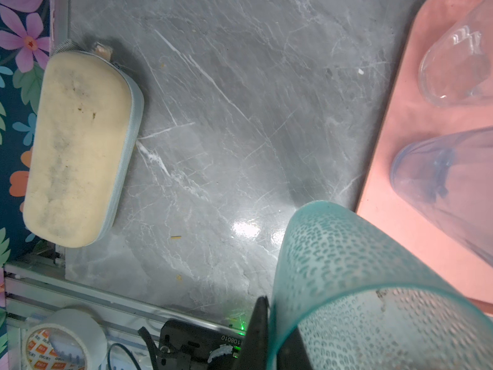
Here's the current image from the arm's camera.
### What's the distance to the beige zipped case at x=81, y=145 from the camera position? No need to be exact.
19 centimetres

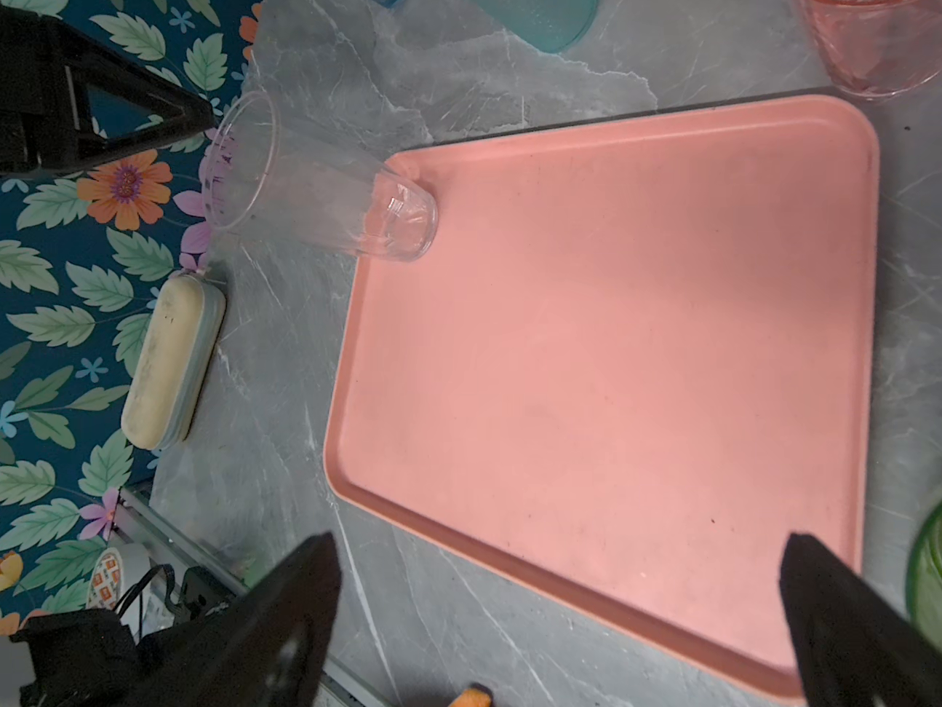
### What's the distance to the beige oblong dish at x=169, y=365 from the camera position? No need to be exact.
53 centimetres

